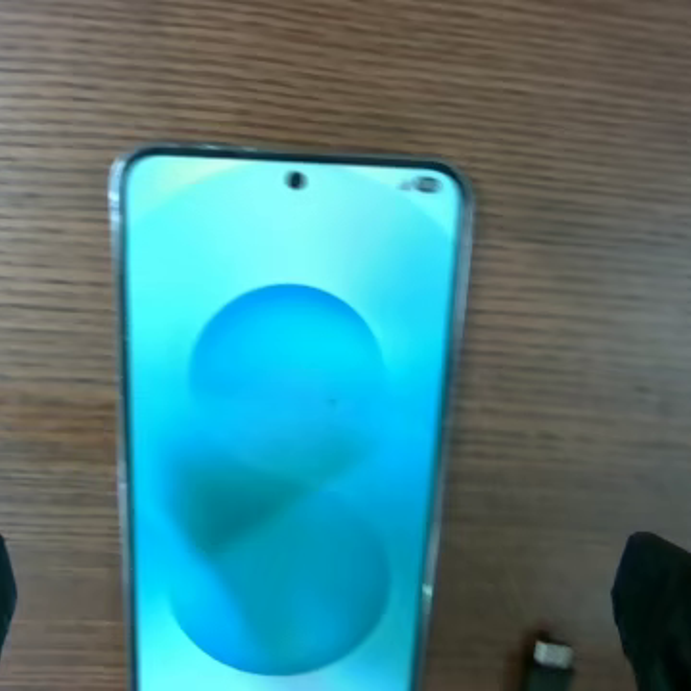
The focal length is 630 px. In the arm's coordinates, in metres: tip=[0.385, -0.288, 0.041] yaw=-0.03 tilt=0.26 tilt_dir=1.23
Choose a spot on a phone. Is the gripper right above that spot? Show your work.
Phone: pixel (290, 250)
Going straight down, the gripper lands at: (298, 448)
Error right in the picture ≈ -0.001 m
Error up in the picture ≈ 0.045 m
Picture right, in the arm's axes = (cos(yaw), sin(yaw)) = (cos(-0.03), sin(-0.03)) = (1.000, -0.030)
Picture up, in the arm's axes = (-sin(yaw), cos(yaw)) = (0.030, 1.000)
Move = error right × picture right + error up × picture up = -0.001 × (1.000, -0.030) + 0.045 × (0.030, 1.000) = (0.000, 0.045) m
New position = tip + move = (0.385, -0.288) + (0.000, 0.045) = (0.385, -0.243) m
Distance to move = √(0.000² + 0.045²) = 0.045 m
Lined up (within 0.02 m)? 0.045 ≥ 0.02, so no
